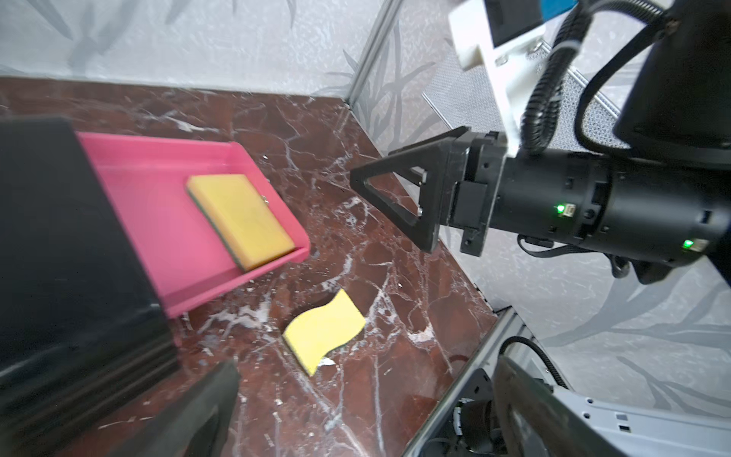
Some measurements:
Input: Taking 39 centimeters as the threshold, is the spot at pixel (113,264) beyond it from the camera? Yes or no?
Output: no
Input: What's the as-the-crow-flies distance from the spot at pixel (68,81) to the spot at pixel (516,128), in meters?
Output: 0.63 meters
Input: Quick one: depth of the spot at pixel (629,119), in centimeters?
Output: 13 centimeters
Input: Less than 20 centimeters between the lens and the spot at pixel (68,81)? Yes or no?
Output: no
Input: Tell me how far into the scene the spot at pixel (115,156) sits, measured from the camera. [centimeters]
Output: 24 centimeters
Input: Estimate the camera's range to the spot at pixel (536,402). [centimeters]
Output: 7 centimeters
